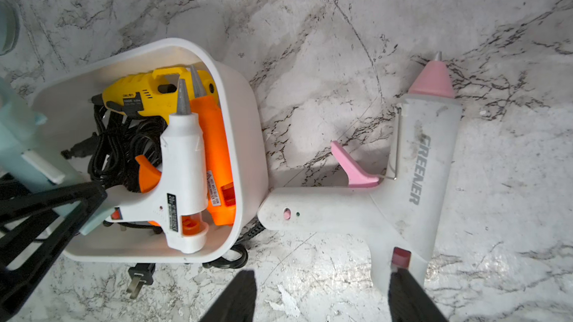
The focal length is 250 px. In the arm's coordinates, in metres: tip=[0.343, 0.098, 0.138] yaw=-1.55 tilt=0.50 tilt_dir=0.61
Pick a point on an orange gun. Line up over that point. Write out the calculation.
Orange gun: pixel (214, 152)
Going straight down, the gripper lands at: (361, 210)
Gap right in the picture ≈ -0.113 m
Gap up in the picture ≈ 0.037 m
Picture right, in the arm's axes = (cos(yaw), sin(yaw)) = (cos(-1.55), sin(-1.55)) = (0.021, -1.000)
Picture up, in the arm's axes = (-sin(yaw), cos(yaw)) = (1.000, 0.021)
Move = gap right × picture right + gap up × picture up = -0.113 × (0.021, -1.000) + 0.037 × (1.000, 0.021) = (0.035, 0.114) m
Target = tip + move = (0.343, 0.098) + (0.035, 0.114) = (0.378, 0.212) m
Length of the move = √(0.035² + 0.114²) = 0.119 m
Lined up before the move (within 0.02 m)? 0.119 ≥ 0.02, so no
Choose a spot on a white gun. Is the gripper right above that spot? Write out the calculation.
White gun: pixel (182, 159)
Going straight down, the gripper lands at: (361, 210)
Gap right in the picture ≈ -0.125 m
Gap up in the picture ≈ 0.035 m
Picture right, in the arm's axes = (cos(yaw), sin(yaw)) = (cos(-1.55), sin(-1.55)) = (0.021, -1.000)
Picture up, in the arm's axes = (-sin(yaw), cos(yaw)) = (1.000, 0.021)
Move = gap right × picture right + gap up × picture up = -0.125 × (0.021, -1.000) + 0.035 × (1.000, 0.021) = (0.032, 0.126) m
Target = tip + move = (0.343, 0.098) + (0.032, 0.126) = (0.375, 0.224) m
Length of the move = √(0.032² + 0.126²) = 0.130 m
Lined up (within 0.02 m)? 0.130 ≥ 0.02, so no
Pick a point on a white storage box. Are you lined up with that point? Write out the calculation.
White storage box: pixel (249, 144)
Going straight down, the gripper lands at: (361, 210)
Gap right in the picture ≈ -0.090 m
Gap up in the picture ≈ 0.044 m
Picture right, in the arm's axes = (cos(yaw), sin(yaw)) = (cos(-1.55), sin(-1.55)) = (0.021, -1.000)
Picture up, in the arm's axes = (-sin(yaw), cos(yaw)) = (1.000, 0.021)
Move = gap right × picture right + gap up × picture up = -0.090 × (0.021, -1.000) + 0.044 × (1.000, 0.021) = (0.042, 0.091) m
Target = tip + move = (0.343, 0.098) + (0.042, 0.091) = (0.385, 0.189) m
Length of the move = √(0.042² + 0.091²) = 0.100 m
Lined up (within 0.02 m)? 0.100 ≥ 0.02, so no
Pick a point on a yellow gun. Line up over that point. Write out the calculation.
Yellow gun: pixel (140, 94)
Going straight down, the gripper lands at: (361, 210)
Gap right in the picture ≈ -0.196 m
Gap up in the picture ≈ 0.083 m
Picture right, in the arm's axes = (cos(yaw), sin(yaw)) = (cos(-1.55), sin(-1.55)) = (0.021, -1.000)
Picture up, in the arm's axes = (-sin(yaw), cos(yaw)) = (1.000, 0.021)
Move = gap right × picture right + gap up × picture up = -0.196 × (0.021, -1.000) + 0.083 × (1.000, 0.021) = (0.079, 0.198) m
Target = tip + move = (0.343, 0.098) + (0.079, 0.198) = (0.422, 0.296) m
Length of the move = √(0.079² + 0.198²) = 0.213 m
Lined up before the move (within 0.02 m)? 0.213 ≥ 0.02, so no
